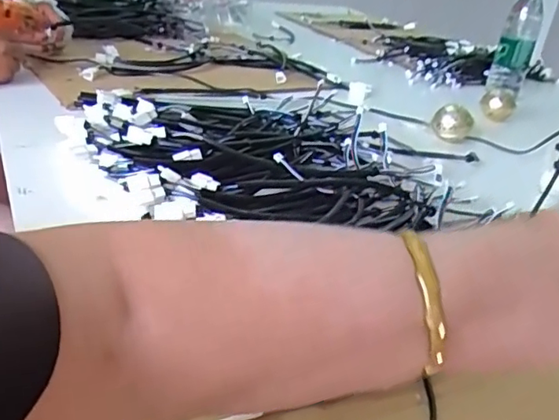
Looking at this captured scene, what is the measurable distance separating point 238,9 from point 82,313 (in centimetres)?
144.7

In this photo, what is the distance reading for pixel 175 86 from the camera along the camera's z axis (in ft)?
3.014

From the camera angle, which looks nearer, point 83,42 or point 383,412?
point 383,412

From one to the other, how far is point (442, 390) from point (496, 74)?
974 mm

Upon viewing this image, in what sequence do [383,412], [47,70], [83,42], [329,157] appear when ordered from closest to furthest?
[383,412], [329,157], [47,70], [83,42]

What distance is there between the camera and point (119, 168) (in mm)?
581

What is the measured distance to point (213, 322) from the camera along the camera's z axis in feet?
0.690

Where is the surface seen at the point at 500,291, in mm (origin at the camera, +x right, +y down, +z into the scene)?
(84, 31, 220)

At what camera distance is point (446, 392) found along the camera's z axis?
38.6 cm

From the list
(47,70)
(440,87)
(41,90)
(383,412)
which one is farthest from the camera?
(440,87)

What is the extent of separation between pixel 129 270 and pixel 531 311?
155 millimetres

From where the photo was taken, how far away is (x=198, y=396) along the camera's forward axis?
0.715 ft

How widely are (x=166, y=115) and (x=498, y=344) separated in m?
0.558

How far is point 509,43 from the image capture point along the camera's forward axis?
115.5cm

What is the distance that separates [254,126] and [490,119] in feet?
1.708

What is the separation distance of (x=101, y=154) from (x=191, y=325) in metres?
0.430

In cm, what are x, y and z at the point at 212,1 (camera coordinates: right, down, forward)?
(-18.0, -55.7, 150.1)

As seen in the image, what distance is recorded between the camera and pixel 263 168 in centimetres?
65.1

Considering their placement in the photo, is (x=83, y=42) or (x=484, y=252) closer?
(x=484, y=252)

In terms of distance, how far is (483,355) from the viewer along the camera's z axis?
0.228 meters

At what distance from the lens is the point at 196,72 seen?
1.029 metres

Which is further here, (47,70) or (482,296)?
(47,70)

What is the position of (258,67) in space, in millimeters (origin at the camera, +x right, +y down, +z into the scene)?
(-42, -281, 1109)
